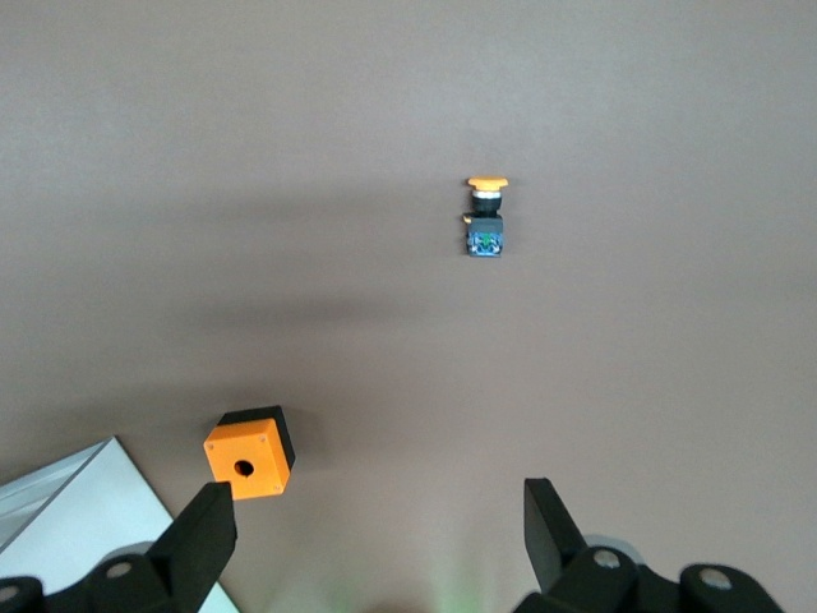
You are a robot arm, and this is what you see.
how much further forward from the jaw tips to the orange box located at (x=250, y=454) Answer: 356 mm in the pointing direction.
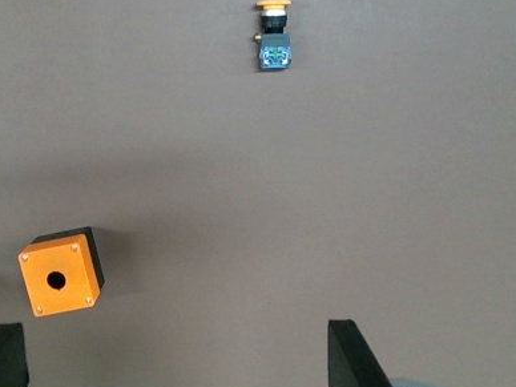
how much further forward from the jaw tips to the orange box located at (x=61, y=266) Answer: 404 mm in the pointing direction.
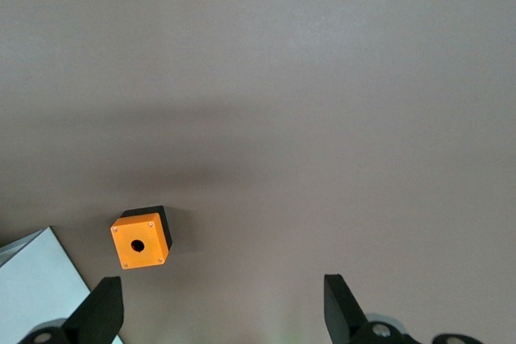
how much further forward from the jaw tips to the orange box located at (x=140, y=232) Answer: 367 mm in the pointing direction.
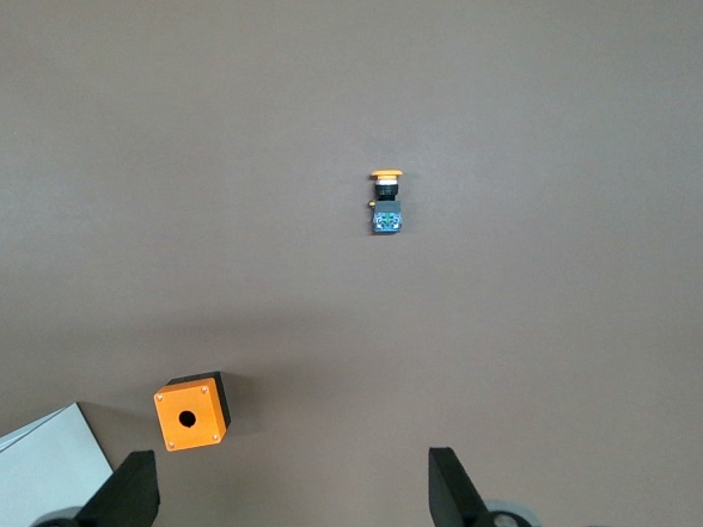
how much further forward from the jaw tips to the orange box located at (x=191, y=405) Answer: 403 mm in the pointing direction.
